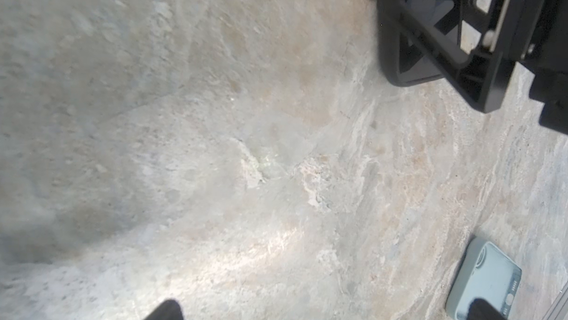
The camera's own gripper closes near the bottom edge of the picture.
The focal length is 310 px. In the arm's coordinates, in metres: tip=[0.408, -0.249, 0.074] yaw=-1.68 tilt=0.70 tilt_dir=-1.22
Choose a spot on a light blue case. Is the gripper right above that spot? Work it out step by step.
Light blue case: pixel (489, 275)
Going straight down, the gripper lands at: (239, 236)
Error right in the picture ~ 0.273 m
Error up in the picture ~ -0.129 m
Picture right, in the arm's axes = (cos(yaw), sin(yaw)) = (cos(-1.68), sin(-1.68)) = (-0.109, -0.994)
Picture up, in the arm's axes = (-sin(yaw), cos(yaw)) = (0.994, -0.109)
Move = error right * picture right + error up * picture up = 0.273 * (-0.109, -0.994) + (-0.129) * (0.994, -0.109) = (-0.158, -0.257) m
New position = tip + move = (0.408, -0.249) + (-0.158, -0.257) = (0.250, -0.506) m
Distance to move = sqrt((-0.158)**2 + (-0.257)**2) = 0.302 m
Lined up (within 0.02 m)? 0.302 >= 0.02, so no
